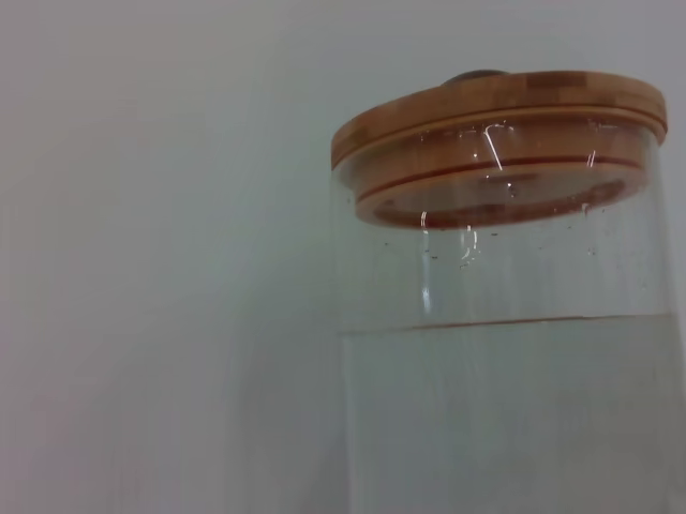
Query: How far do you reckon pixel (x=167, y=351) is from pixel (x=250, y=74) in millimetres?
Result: 172 mm
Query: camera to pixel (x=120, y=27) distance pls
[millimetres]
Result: 388 mm
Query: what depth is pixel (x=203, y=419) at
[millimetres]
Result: 361 mm
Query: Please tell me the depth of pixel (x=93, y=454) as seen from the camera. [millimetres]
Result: 348 mm
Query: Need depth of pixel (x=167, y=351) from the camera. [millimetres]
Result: 363 mm
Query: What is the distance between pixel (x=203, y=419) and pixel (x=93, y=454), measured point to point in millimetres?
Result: 58 mm
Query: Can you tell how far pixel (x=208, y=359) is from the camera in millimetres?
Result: 366 mm
